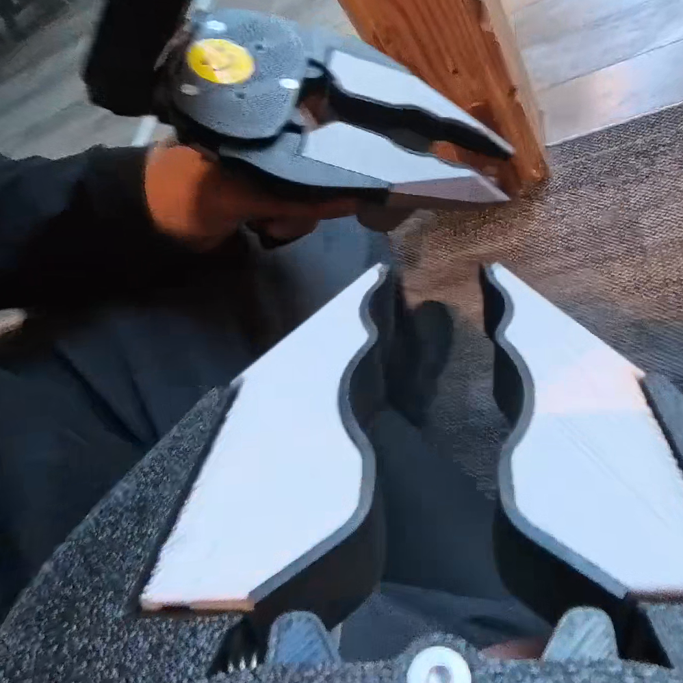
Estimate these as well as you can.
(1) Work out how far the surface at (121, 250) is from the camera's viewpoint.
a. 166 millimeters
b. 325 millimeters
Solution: b.
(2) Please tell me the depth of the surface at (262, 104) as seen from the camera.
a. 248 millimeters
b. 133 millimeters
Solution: a.
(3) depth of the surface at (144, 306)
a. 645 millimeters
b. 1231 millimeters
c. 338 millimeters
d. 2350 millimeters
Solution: c.
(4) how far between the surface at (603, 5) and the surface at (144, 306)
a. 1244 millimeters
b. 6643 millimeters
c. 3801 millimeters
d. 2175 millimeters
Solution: a.
